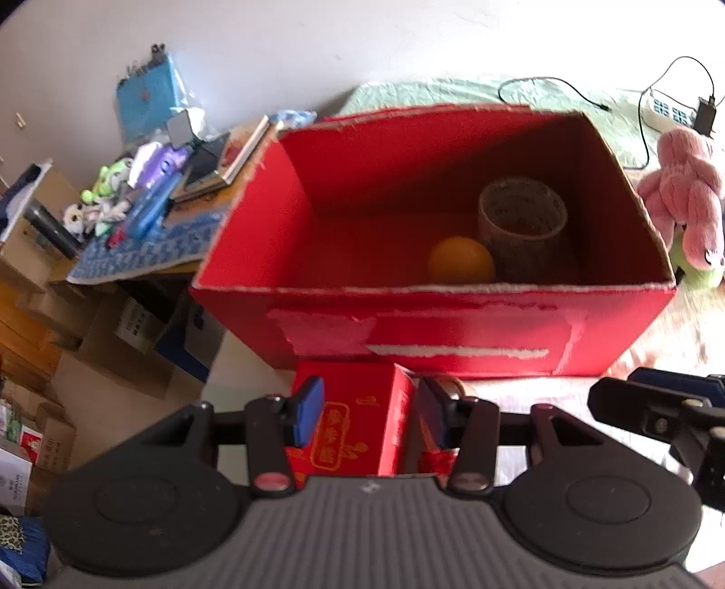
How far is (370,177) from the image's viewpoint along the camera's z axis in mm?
316

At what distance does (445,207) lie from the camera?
333 millimetres

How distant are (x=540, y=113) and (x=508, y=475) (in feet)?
0.949

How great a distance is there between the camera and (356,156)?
0.297 metres

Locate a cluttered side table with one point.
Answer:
(149, 200)

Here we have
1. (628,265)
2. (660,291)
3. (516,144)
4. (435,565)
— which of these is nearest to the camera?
(435,565)

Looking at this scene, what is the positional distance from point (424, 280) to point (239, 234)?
0.165m

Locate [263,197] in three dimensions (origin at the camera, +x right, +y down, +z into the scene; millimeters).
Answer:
(-97, -94, 272)

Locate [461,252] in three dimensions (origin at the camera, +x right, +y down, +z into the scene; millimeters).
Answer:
(67, -40, 250)

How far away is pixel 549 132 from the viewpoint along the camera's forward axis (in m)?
0.235

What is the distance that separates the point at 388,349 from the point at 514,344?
3.25 inches

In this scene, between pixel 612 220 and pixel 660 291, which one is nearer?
pixel 660 291

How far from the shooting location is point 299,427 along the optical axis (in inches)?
3.91

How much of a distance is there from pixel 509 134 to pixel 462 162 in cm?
5.4

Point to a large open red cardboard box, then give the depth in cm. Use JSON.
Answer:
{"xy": [452, 325], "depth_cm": 18.4}

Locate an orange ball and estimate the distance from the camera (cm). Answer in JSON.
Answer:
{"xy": [460, 260], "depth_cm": 24.8}

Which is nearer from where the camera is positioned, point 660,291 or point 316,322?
point 660,291

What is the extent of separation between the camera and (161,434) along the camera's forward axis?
2.85 inches

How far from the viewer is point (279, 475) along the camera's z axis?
62 mm

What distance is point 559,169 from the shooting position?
260 mm
